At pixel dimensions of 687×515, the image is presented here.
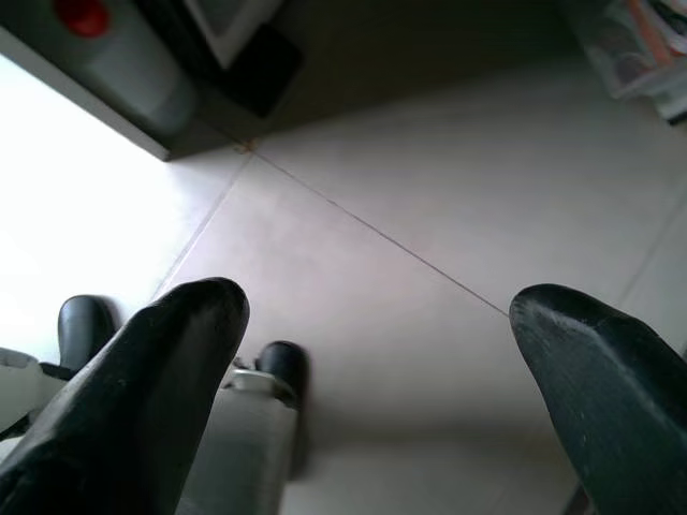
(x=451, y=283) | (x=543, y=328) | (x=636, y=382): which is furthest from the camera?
(x=451, y=283)

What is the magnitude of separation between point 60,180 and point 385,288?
0.517m

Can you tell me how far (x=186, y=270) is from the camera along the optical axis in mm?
647

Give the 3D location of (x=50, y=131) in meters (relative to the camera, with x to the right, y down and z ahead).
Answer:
(-0.447, -0.186, 0.655)

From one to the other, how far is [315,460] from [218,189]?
421mm

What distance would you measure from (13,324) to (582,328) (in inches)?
30.97

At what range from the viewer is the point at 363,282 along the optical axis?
641 millimetres

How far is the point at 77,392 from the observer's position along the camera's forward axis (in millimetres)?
58

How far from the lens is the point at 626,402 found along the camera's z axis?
0.213ft

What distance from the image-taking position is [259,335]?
63.8 centimetres

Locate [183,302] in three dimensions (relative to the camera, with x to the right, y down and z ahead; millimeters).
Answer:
(-29, 9, 78)

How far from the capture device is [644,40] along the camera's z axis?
621 millimetres

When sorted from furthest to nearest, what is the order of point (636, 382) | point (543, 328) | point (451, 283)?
point (451, 283) > point (543, 328) > point (636, 382)

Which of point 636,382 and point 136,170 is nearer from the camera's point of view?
point 636,382

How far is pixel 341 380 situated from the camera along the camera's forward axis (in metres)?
0.627

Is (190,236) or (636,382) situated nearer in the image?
(636,382)

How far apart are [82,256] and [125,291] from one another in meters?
0.084

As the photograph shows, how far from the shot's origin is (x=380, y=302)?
2.094 ft

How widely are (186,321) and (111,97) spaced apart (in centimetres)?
52.9

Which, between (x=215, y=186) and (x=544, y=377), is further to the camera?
(x=215, y=186)

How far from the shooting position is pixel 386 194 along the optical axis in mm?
655

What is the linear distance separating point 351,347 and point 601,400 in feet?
1.882

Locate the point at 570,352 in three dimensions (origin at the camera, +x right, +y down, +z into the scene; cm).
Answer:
(4.1, 1.8, 7.9)
